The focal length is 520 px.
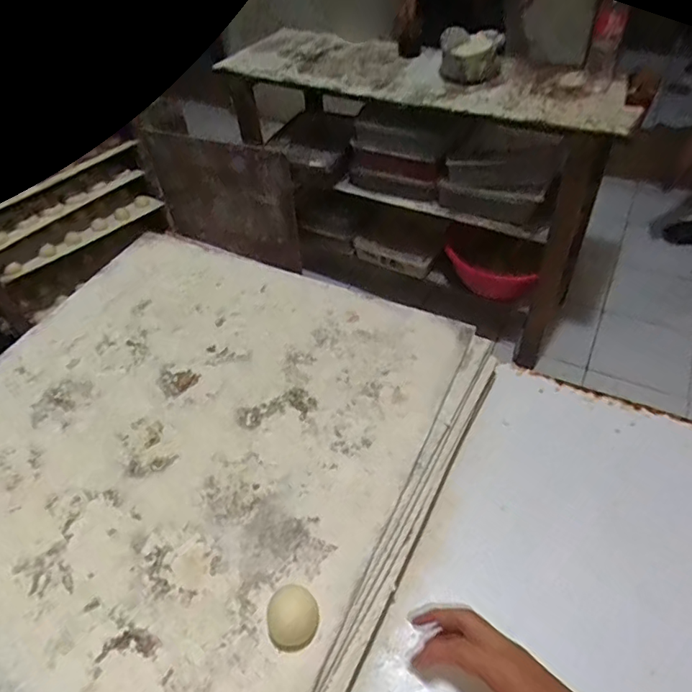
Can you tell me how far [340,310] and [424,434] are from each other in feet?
0.751

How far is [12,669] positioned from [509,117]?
4.642ft

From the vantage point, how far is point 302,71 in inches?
62.22

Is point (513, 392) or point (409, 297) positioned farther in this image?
point (409, 297)

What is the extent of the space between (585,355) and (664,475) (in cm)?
123.4

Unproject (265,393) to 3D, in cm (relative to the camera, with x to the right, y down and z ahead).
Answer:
(-10.1, 5.9, 65.1)

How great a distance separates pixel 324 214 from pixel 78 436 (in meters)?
1.320

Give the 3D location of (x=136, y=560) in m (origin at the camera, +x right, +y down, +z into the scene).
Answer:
(-0.209, 0.214, 0.520)

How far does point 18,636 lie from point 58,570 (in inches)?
2.37

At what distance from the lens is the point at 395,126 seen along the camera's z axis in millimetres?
1436

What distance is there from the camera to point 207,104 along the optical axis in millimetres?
1969

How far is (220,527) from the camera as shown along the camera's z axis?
21.16 inches

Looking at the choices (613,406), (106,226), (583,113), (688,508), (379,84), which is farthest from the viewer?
(106,226)

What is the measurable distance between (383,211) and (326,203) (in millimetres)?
204

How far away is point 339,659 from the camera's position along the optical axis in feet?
1.524

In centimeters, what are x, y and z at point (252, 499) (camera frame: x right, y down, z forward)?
(-10.0, 16.4, 55.6)

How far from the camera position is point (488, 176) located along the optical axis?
136.5 cm

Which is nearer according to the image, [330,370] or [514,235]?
[330,370]

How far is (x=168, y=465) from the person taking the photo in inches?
23.22

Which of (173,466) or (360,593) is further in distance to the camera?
(173,466)

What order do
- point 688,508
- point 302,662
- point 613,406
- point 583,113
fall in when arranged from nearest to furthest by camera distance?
point 302,662, point 688,508, point 613,406, point 583,113

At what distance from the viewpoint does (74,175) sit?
1.587 meters

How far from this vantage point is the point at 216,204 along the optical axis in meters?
1.858
